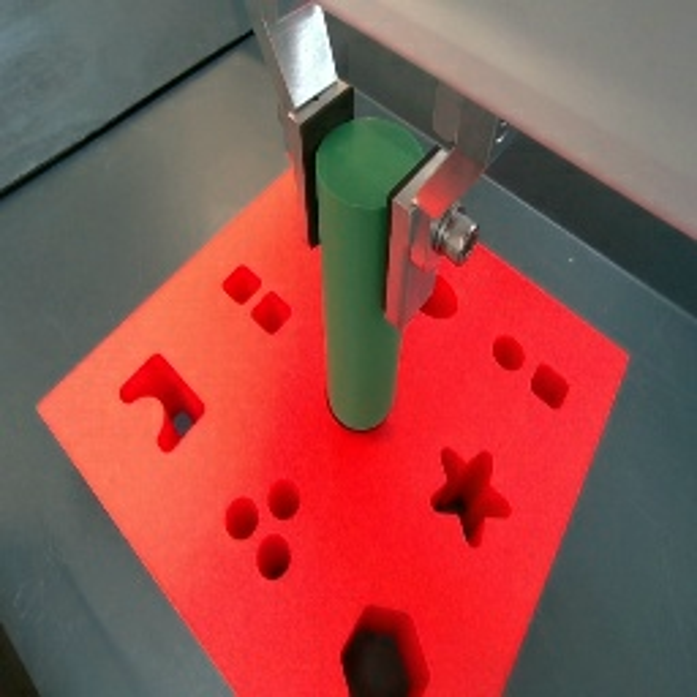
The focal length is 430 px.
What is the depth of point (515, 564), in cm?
18.8
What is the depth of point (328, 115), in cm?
12.9
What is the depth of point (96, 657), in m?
0.210
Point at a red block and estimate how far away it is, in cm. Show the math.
Position in the image: (279, 535)
Edge pixels: (81, 364), (560, 546)
Size in pixels = √((560 − 81)² + (546 − 364)²) = 512 px
True size ≈ 24.7 cm
Depth = focal length × true size / size in pixels = 430 × 24.7 / 512 = 20.7 cm
